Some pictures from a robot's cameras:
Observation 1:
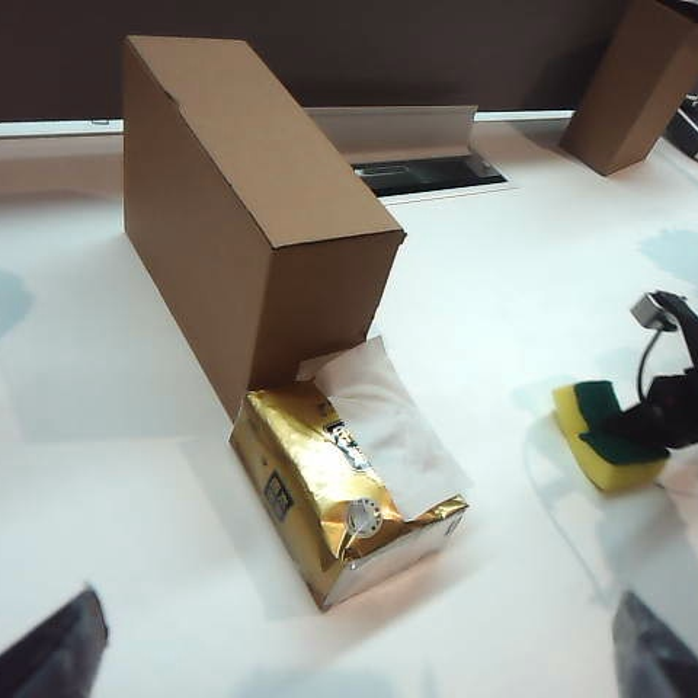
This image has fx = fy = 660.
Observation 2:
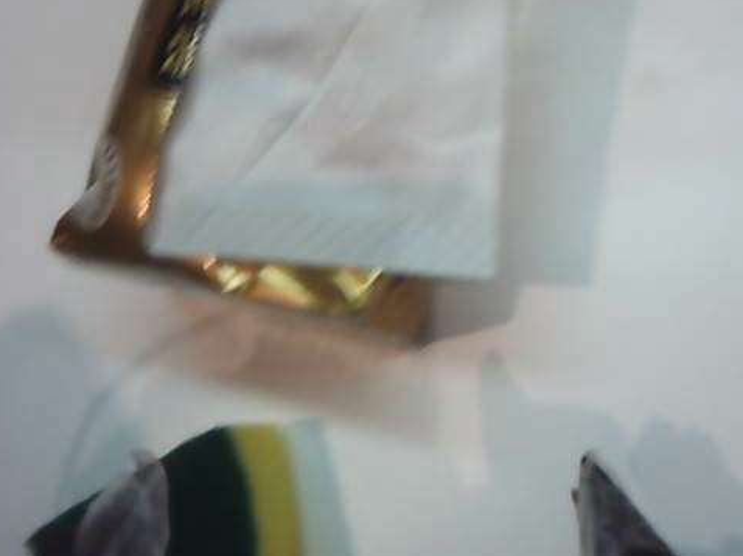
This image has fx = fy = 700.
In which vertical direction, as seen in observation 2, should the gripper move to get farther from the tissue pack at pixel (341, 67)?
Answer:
Down.
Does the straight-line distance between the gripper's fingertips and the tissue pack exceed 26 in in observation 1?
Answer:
No.
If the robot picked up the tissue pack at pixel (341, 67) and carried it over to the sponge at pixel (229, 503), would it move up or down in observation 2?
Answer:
Down.
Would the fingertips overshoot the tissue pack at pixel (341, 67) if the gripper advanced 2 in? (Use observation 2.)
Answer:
No.
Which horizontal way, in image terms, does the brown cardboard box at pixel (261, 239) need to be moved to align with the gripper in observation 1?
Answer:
Right.
